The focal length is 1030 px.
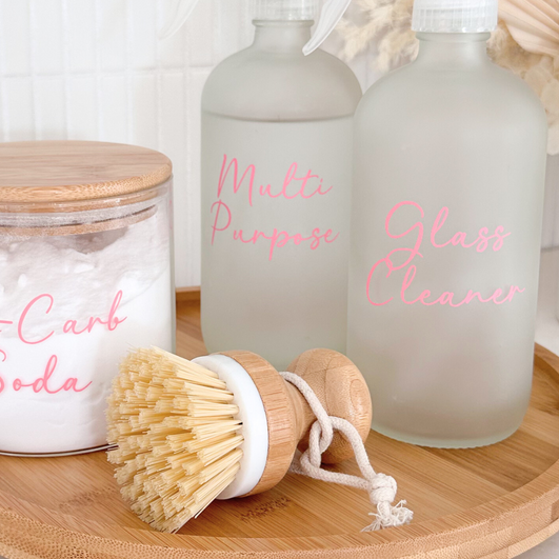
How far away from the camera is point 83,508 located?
447mm

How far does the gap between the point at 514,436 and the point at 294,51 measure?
0.24 m

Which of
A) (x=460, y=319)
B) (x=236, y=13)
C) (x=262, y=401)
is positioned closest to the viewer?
(x=262, y=401)

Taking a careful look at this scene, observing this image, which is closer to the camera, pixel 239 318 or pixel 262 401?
pixel 262 401

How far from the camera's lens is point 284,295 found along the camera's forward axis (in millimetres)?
587

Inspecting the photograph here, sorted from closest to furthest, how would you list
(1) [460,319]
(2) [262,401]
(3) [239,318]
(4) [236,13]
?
(2) [262,401]
(1) [460,319]
(3) [239,318]
(4) [236,13]

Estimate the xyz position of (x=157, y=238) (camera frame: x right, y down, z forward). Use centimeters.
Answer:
(-6, -2, 50)

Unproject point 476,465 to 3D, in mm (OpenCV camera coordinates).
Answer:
(94, 89, 500)

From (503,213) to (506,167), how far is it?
0.02 meters

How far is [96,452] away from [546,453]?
0.22 meters

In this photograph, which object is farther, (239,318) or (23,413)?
(239,318)

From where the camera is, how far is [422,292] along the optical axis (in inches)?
19.9

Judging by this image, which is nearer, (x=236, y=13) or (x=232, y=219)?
(x=232, y=219)

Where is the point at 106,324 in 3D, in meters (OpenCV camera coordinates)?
(-0.08, 0.02, 0.48)

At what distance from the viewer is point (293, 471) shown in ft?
1.58

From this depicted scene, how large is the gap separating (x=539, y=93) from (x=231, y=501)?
39cm

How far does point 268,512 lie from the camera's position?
45 cm

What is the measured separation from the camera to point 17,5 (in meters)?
0.64

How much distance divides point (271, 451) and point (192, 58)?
14.3 inches

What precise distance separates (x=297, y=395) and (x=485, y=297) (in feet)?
0.36

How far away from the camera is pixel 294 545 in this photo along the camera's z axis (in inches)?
15.7

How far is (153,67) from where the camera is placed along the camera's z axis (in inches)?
27.6

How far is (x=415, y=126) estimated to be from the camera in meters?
0.49
